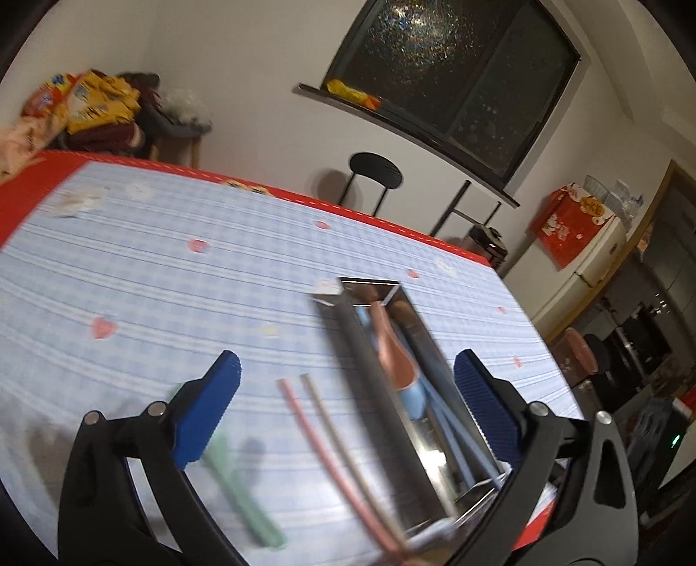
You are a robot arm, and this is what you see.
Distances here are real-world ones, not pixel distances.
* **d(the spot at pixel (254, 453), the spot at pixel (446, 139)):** 1602 millimeters.
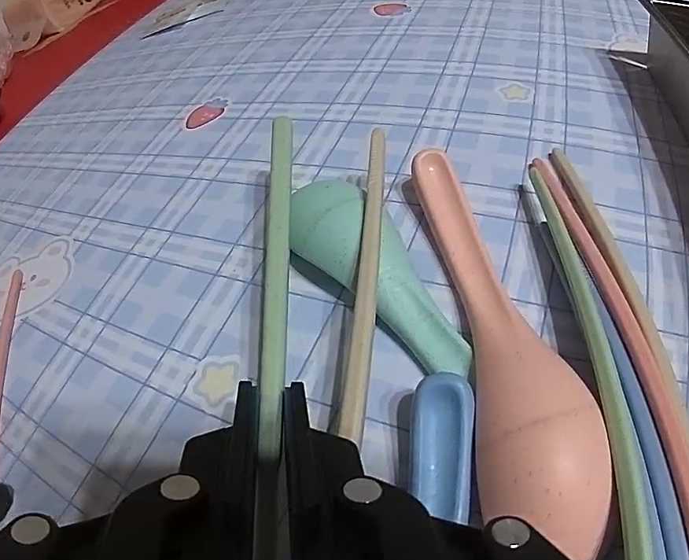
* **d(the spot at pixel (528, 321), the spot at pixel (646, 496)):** 67 millimeters.
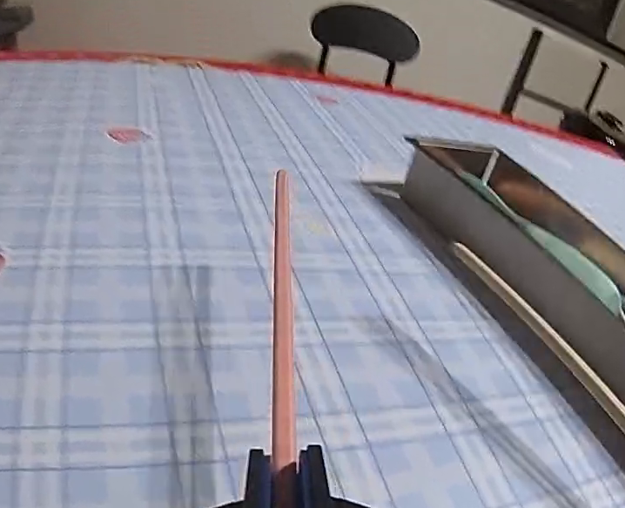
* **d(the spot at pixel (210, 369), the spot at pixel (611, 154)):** 803 millimeters.
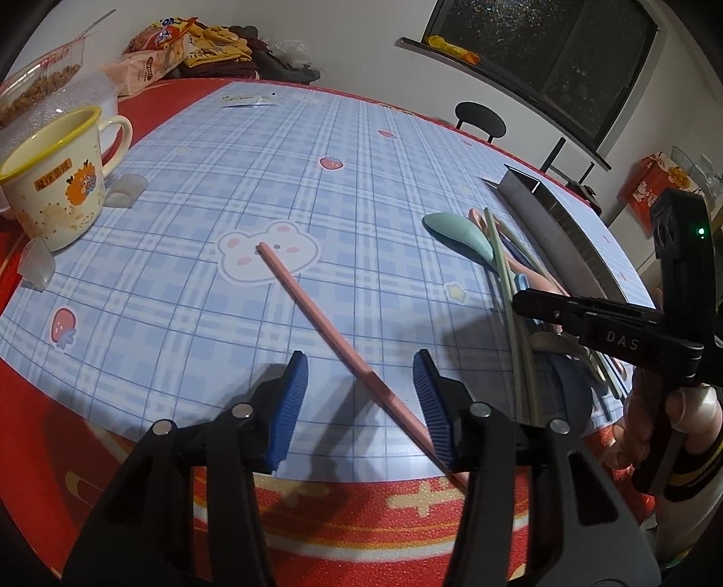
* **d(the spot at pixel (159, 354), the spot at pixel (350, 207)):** 179 millimeters.
